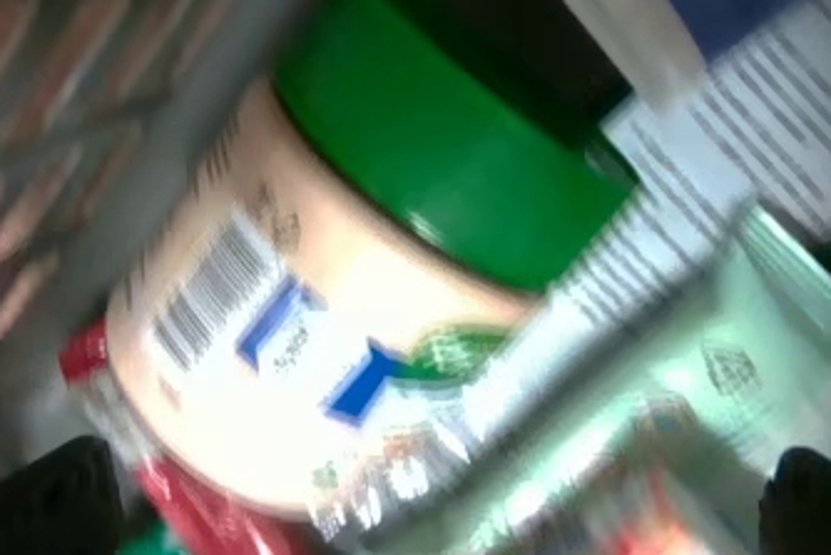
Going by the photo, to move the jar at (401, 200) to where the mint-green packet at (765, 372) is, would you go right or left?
Right
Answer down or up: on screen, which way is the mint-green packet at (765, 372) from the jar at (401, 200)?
Down
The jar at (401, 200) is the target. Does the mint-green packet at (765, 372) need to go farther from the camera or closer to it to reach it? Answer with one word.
Closer
